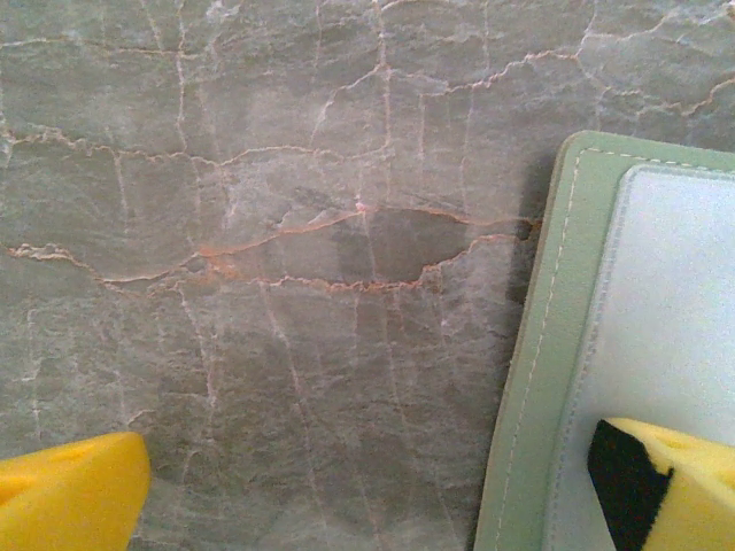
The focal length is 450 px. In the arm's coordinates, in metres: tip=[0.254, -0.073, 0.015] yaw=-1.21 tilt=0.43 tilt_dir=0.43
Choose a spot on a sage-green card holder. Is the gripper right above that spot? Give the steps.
Sage-green card holder: at (626, 335)
Where the gripper would land: (369, 430)
Offset right in the picture ≈ 0.053 m
Offset up in the picture ≈ 0.022 m
Picture right, in the arm's axes = (cos(yaw), sin(yaw)) = (cos(-1.21), sin(-1.21)) = (0.353, -0.936)
Picture up, in the arm's axes = (-sin(yaw), cos(yaw)) = (0.936, 0.353)
Move = offset right × picture right + offset up × picture up = 0.053 × (0.353, -0.936) + 0.022 × (0.936, 0.353) = (0.039, -0.042) m
Target = tip + move = (0.254, -0.073) + (0.039, -0.042) = (0.293, -0.115) m
Length of the move = √(0.039² + (-0.042)²) = 0.057 m
Lined up (within 0.02 m)? 0.057 ≥ 0.02, so no
